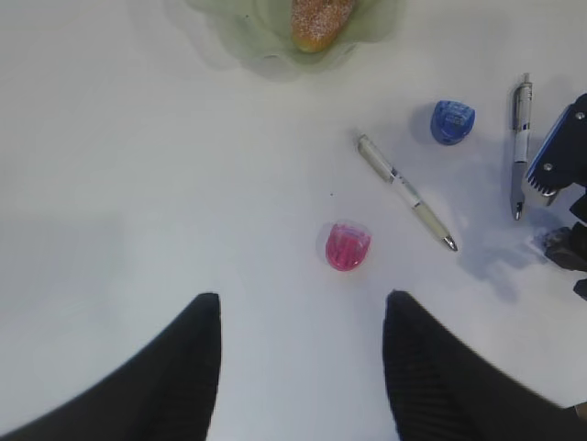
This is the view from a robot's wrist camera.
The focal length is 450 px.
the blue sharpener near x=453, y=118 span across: 0.038 m
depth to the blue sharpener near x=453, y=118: 0.430 m
